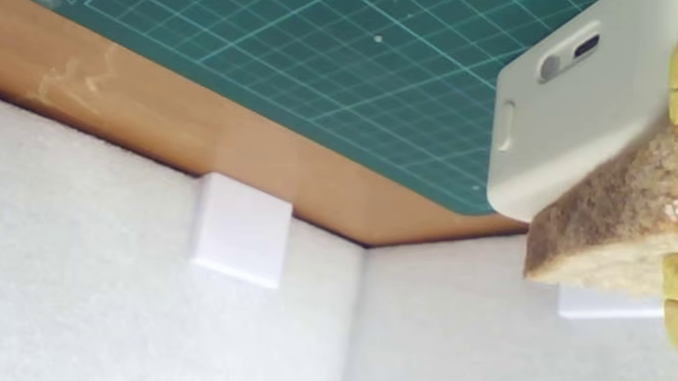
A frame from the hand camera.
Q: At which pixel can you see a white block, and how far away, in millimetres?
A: column 582, row 119, 267 mm
